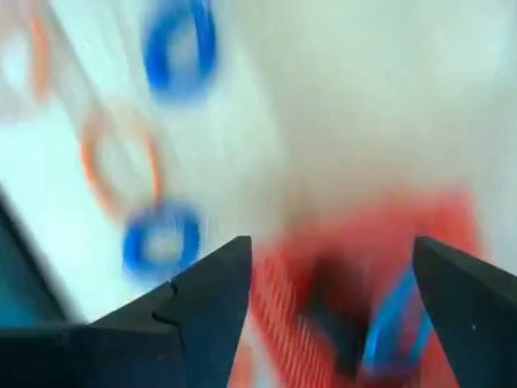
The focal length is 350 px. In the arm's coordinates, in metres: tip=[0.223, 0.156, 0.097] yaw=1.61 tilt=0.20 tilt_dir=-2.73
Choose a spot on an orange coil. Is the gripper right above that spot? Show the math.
Orange coil: pixel (94, 128)
Spot straight below the gripper: (335, 191)
Gap right in the image ≈ -0.149 m
Gap up in the image ≈ 0.038 m
Image right, in the arm's axes = (cos(yaw), sin(yaw)) = (cos(1.61), sin(1.61)) = (-0.039, 0.999)
Image up, in the arm's axes = (-sin(yaw), cos(yaw)) = (-0.999, -0.039)
Move = gap right · image right + gap up · image up = -0.149 · (-0.039, 0.999) + 0.038 · (-0.999, -0.039) = (-0.032, -0.150) m
Goal = tip + move = (0.223, 0.156) + (-0.032, -0.150) = (0.191, 0.006) m
Distance to move = √((-0.032)² + (-0.150)²) = 0.153 m
Lined up (within 0.02 m)? 0.153 ≥ 0.02, so no
